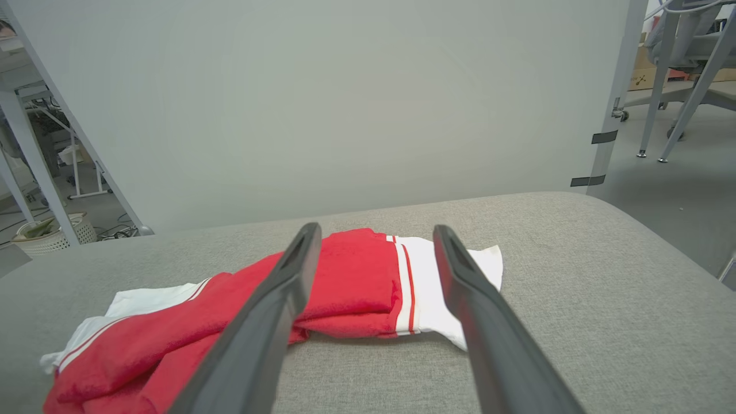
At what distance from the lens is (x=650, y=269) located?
0.906 feet

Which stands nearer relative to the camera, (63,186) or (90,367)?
(90,367)

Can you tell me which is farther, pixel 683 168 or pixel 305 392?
pixel 683 168

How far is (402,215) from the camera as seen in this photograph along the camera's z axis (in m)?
0.433

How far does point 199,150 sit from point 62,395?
0.557m

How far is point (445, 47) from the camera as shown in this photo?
0.489 m

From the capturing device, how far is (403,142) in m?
0.587

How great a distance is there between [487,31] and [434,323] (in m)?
0.481

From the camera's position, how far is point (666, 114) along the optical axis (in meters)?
1.704

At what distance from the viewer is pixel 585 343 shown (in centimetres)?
21.8

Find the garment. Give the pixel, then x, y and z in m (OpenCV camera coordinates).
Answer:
[351, 282], at (-0.015, 0.072, 0.265)

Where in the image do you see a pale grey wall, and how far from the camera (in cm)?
[321,103], 56.9 cm

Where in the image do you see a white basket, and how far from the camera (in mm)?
[54, 237], 1178 mm

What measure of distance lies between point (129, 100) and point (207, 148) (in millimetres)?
200

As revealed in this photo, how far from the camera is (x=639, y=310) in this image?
23.6 centimetres

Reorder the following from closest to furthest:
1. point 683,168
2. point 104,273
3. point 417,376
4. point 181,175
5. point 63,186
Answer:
1. point 417,376
2. point 104,273
3. point 181,175
4. point 683,168
5. point 63,186

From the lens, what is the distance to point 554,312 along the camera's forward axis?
24.5 cm

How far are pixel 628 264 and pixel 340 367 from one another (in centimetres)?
30.8

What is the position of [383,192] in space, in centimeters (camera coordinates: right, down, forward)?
(3.8, -3.1, 65.4)

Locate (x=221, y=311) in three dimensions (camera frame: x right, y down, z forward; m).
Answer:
(-0.119, 0.086, 0.228)
